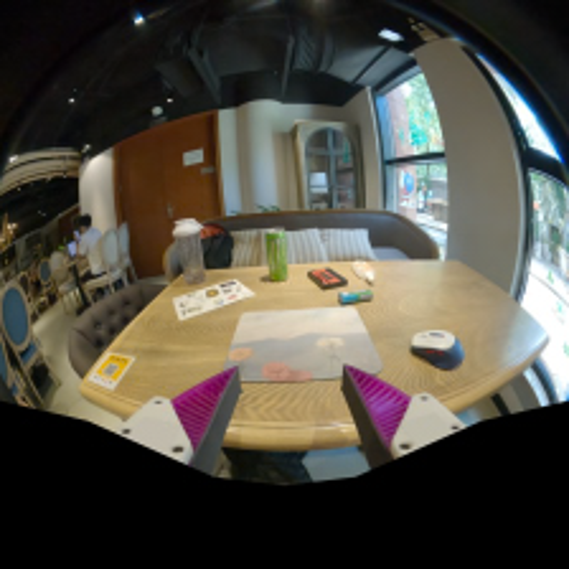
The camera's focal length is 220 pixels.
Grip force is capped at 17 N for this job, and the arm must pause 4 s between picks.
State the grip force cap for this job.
17 N
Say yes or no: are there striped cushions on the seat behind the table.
Yes
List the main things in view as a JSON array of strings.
["wooden table", "computer mouse", "mouse pad", "green can", "clear bottle", "sticker sheet", "sofa", "striped cushions", "door", "cabinet", "windows", "chairs", "seated person", "gripper jaws"]
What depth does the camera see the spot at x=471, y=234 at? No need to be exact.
1.01 m
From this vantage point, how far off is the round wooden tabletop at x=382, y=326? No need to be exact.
0.42 m
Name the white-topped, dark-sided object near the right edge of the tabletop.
A computer mouse
